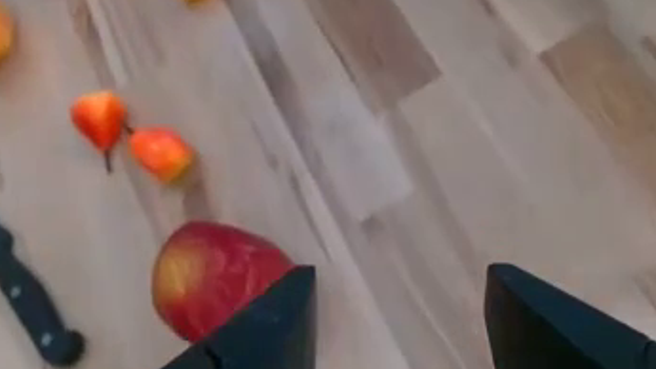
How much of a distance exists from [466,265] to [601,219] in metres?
0.064

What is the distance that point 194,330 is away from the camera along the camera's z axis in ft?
0.866

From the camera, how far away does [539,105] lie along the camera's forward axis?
0.302m

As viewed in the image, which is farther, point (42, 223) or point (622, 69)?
point (42, 223)

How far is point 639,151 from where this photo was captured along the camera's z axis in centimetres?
27.8

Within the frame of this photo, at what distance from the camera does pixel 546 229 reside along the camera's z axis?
28.0 cm

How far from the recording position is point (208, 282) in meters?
0.263

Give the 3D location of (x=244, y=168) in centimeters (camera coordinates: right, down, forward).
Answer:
(-4.6, -0.9, 34.7)

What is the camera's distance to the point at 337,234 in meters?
0.314

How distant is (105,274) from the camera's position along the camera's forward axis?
352mm

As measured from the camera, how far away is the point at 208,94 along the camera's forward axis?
1.233 ft

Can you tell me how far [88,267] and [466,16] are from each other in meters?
0.257

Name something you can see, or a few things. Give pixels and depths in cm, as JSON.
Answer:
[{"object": "red fruit", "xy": [210, 274], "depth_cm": 26.4}]

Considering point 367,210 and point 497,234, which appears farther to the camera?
point 367,210

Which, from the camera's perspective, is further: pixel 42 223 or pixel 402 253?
pixel 42 223

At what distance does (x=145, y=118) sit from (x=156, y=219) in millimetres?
70

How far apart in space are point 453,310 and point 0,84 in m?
0.354

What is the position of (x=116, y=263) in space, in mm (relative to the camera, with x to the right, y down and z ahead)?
(-119, 45, 352)
